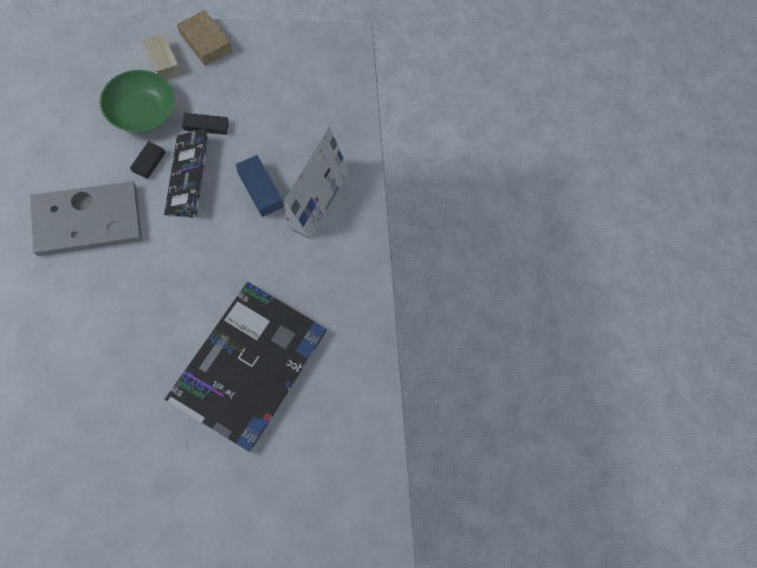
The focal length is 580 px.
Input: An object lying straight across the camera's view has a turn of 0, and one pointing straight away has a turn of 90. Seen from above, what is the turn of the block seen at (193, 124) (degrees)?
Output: 3°
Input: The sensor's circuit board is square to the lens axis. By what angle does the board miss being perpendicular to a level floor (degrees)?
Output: 72°
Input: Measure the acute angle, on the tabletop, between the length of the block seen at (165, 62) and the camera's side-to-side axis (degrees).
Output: 63°
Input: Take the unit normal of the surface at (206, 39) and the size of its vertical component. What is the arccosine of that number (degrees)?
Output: 0°
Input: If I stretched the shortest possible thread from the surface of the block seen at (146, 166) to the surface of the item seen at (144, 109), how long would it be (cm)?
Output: 1.5 centimeters
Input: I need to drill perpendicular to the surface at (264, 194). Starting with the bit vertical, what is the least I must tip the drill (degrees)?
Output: 0°
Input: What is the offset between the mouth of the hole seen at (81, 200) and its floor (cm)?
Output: 1.6 centimeters
